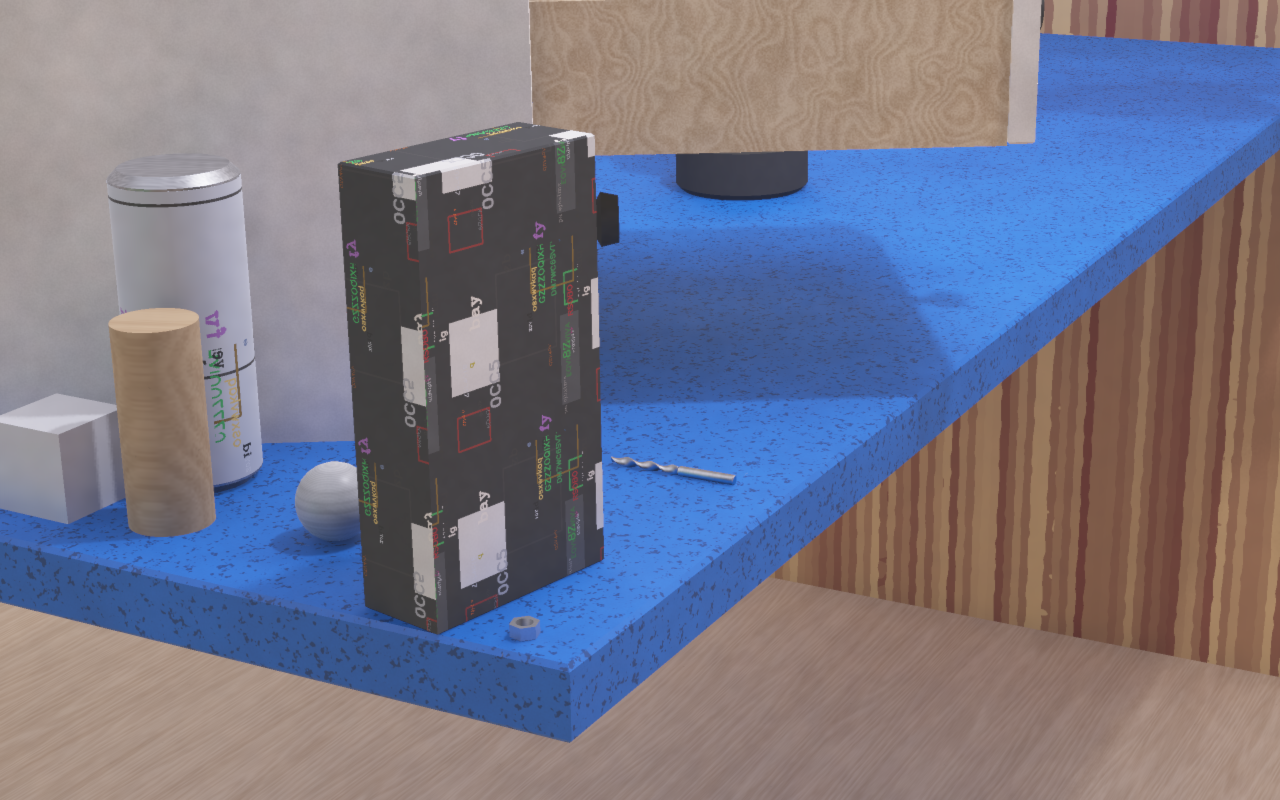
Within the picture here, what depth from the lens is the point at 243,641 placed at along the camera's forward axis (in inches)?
31.05

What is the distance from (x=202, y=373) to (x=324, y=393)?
0.105 metres

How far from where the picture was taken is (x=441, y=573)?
2.421 feet

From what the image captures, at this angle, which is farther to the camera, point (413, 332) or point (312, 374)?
point (312, 374)

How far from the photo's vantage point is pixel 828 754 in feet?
6.304

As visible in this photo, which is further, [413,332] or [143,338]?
[143,338]

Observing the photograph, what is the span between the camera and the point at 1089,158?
146.4 cm

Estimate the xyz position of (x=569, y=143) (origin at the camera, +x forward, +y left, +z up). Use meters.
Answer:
(0.743, 0.025, 0.090)

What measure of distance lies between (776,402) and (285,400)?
22.4 cm

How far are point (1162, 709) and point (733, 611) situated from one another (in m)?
0.459

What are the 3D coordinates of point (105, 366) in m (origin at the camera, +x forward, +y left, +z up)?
(0.922, 0.232, 0.015)

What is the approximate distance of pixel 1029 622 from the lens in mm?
2169

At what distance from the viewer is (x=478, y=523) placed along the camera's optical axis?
0.747m

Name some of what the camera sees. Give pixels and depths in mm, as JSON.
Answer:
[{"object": "cube", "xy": [60, 458], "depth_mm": 840}, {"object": "nut", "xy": [524, 628], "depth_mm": 736}]

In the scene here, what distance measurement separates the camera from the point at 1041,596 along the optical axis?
7.065 feet

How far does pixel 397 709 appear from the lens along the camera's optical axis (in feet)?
6.626

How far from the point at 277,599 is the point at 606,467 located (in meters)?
0.177

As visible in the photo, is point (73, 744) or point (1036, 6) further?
point (73, 744)
